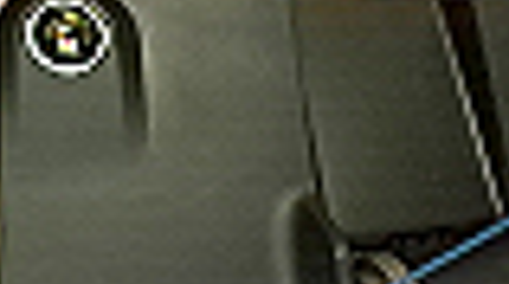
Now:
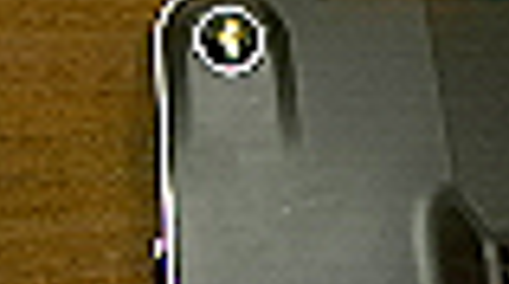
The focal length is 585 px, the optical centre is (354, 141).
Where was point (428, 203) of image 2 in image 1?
[286, 209]
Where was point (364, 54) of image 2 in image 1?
[221, 54]
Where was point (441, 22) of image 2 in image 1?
[312, 23]
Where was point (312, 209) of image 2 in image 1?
[158, 218]
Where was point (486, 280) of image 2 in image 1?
out of view
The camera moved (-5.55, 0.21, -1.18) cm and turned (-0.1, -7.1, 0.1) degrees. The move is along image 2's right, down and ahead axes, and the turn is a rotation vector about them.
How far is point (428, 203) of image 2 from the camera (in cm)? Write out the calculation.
Same point in image 1: (286, 209)
Lens distortion: small
Corrected for the turn = (286, 209) rotated by (0.1, 7.1, -0.1) degrees = (359, 208)
Parallax in x = 359 - 428 = -69 px
Pixels from centre = 359 - 354 = 5 px
Depth = (focal length * move right - pixels from centre * move ahead) / parallax = (585 * (-5.55) - 5 * (-1.18)) / (-69) = (-3246.75 - (-5.9)) / (-69) = -3240.85 / (-69) = 47.0 cm
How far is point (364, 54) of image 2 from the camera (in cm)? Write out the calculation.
Same point in image 1: (221, 54)
Lens distortion: small
Corrected for the turn = (221, 54) rotated by (0.1, 7.1, -0.1) degrees = (295, 55)
Parallax in x = 295 - 364 = -69 px
Pixels from centre = 295 - 354 = -59 px
Depth = (focal length * move right - pixels from centre * move ahead) / parallax = (585 * (-5.55) - (-59) * (-1.18)) / (-69) = (-3246.75 - 69.62) / (-69) = -3316.37 / (-69) = 48.1 cm
